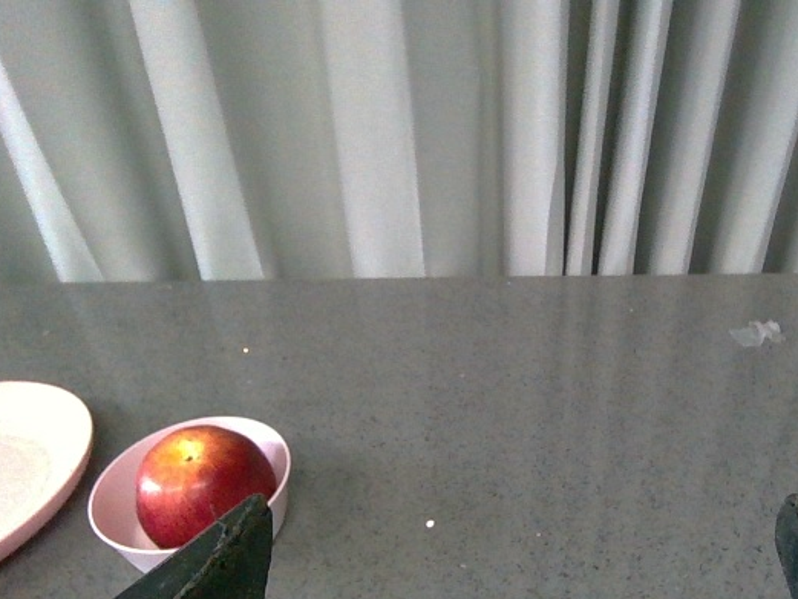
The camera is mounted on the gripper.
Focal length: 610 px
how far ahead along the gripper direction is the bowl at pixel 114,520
8.2 in
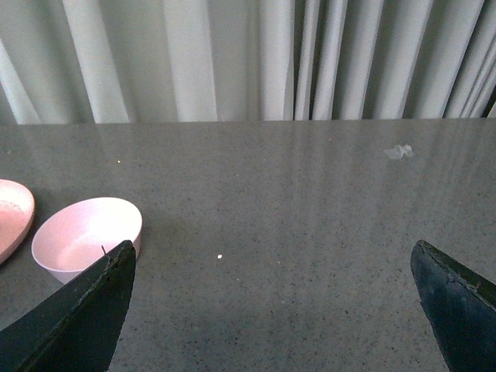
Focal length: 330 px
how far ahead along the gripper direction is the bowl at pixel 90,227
10.4 in
